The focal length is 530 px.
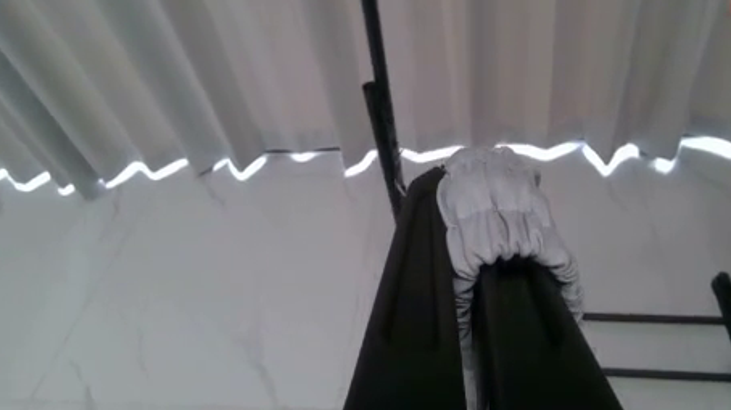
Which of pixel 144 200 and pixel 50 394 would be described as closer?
pixel 50 394

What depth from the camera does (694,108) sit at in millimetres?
1426

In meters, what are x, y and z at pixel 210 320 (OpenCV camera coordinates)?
(-0.411, 0.311, 1.436)

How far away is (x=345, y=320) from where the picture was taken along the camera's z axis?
1360 mm

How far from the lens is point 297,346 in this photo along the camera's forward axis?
1338 mm

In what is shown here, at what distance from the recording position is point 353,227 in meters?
1.56

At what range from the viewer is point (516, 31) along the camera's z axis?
1348 millimetres

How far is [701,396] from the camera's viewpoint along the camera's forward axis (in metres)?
1.06

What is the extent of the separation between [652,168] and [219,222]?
1338 mm

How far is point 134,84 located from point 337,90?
614 millimetres

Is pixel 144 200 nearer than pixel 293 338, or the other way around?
pixel 293 338

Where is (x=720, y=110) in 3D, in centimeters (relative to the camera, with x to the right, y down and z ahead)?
(102.8, -27.5, 142.4)

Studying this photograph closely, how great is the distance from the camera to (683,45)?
126.7cm

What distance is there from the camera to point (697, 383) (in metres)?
1.08

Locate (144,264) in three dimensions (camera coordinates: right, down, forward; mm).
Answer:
(-654, 178, 1611)

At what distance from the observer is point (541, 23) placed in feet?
4.29

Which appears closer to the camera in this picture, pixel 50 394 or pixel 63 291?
pixel 50 394

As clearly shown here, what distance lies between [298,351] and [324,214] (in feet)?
1.47

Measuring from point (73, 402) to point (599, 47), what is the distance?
1618 millimetres

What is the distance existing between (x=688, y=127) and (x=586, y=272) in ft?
1.93

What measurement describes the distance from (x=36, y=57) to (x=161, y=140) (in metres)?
0.41
